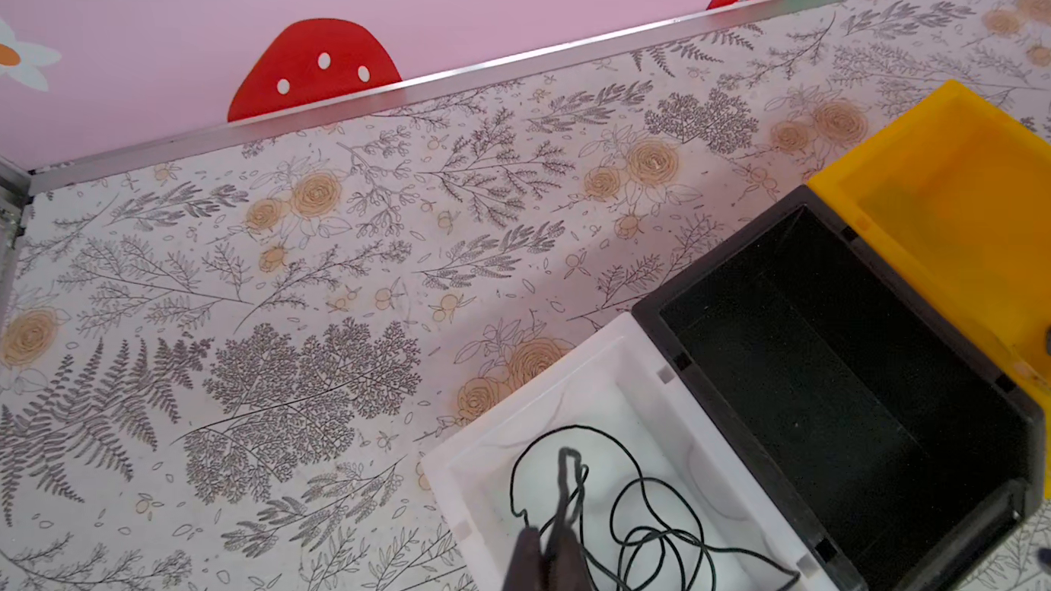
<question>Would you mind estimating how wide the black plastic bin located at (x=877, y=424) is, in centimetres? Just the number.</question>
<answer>11.8</answer>
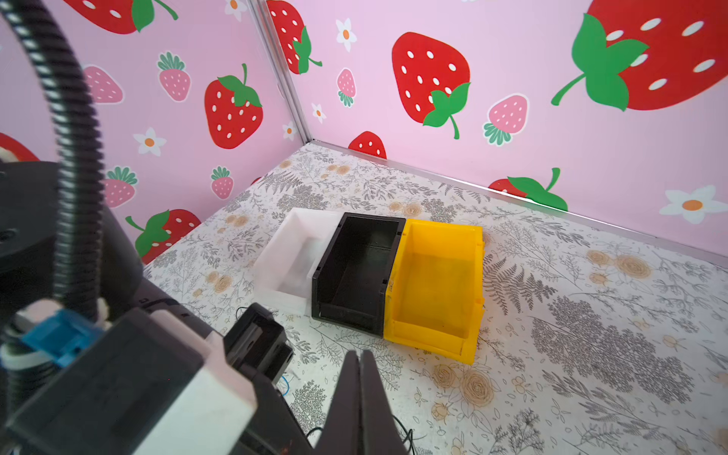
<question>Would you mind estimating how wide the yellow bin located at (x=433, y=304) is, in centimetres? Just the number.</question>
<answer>12.2</answer>
